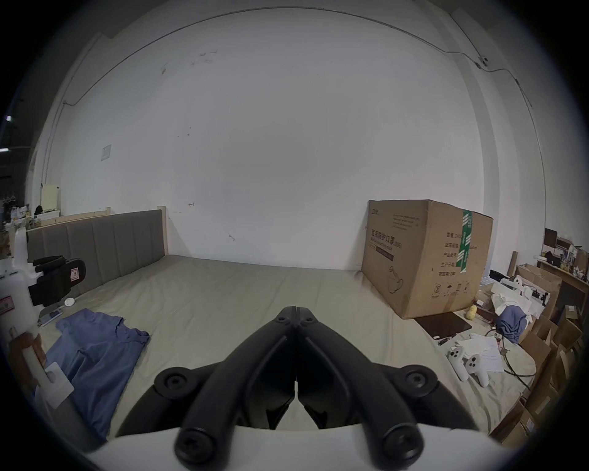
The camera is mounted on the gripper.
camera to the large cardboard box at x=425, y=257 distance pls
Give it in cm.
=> 54.0 centimetres
